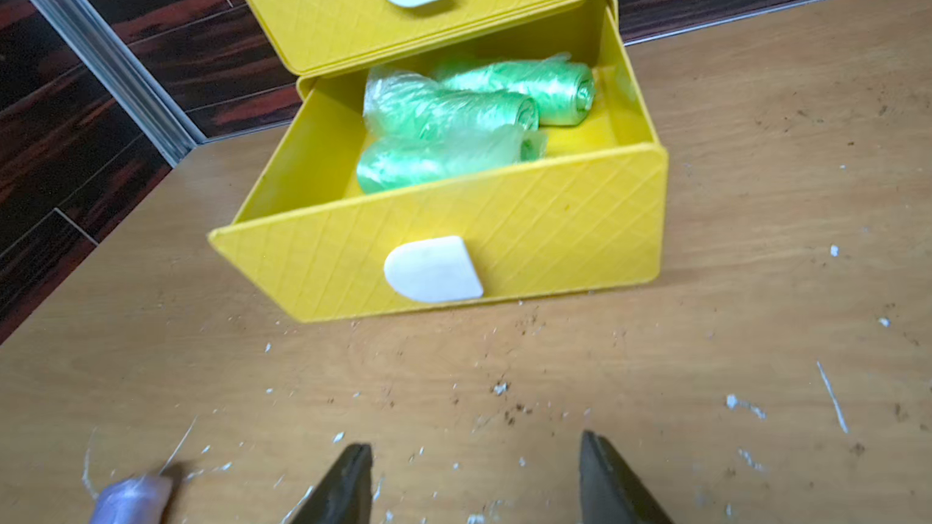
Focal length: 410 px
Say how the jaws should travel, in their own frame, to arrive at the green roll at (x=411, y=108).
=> Shift 3.6 cm to the left, 3.7 cm up and 19.6 cm forward.
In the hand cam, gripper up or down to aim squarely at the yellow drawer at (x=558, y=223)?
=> Up.
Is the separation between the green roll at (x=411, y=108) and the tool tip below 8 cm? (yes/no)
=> no
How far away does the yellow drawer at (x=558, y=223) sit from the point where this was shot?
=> The depth is 15.8 cm.
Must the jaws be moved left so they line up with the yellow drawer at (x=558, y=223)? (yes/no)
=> no
